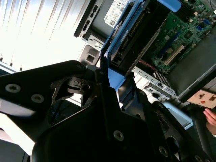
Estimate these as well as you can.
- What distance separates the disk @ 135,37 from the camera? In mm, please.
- 122mm
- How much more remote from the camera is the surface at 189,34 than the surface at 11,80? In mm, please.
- 369mm
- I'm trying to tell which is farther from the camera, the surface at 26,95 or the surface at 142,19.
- the surface at 142,19
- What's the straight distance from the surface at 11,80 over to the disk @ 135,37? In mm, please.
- 101mm
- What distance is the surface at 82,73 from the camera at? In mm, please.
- 106mm
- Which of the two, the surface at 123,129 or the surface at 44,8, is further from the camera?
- the surface at 44,8
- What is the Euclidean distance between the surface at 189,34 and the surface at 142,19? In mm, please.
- 414mm
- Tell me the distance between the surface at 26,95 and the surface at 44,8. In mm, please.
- 465mm
